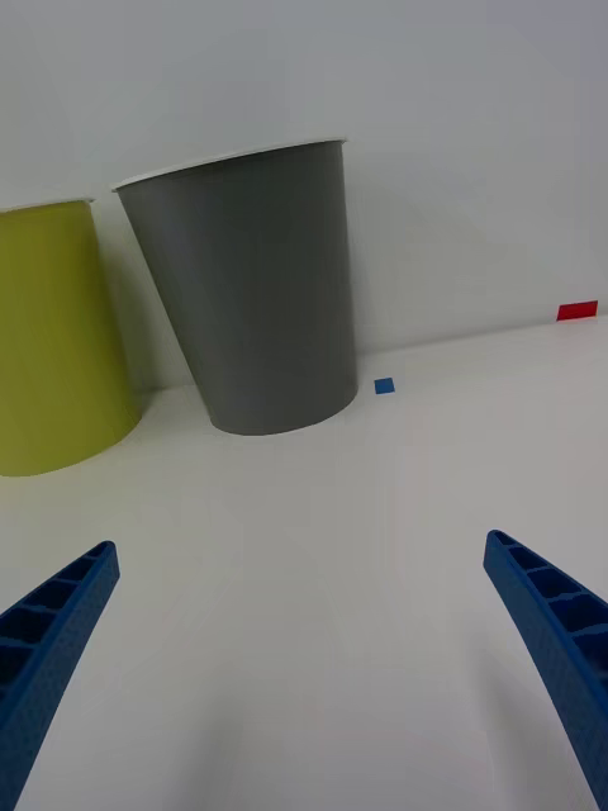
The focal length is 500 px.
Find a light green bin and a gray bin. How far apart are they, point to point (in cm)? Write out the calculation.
Light green bin: pixel (52, 344), depth ~ 43.8 cm
Gray bin: pixel (260, 293), depth ~ 39.8 cm
Difference in the image plane ~ 19.1 cm
Depth difference = 43.8 - 39.8 = 4.0 cm
Total distance = sqrt(difference in the image plane**2 + depth difference**2) = sqrt(19.1**2 + 4.0**2) = 19.5 cm
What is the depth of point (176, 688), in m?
0.232
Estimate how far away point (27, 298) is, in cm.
41.4
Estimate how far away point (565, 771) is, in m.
0.174
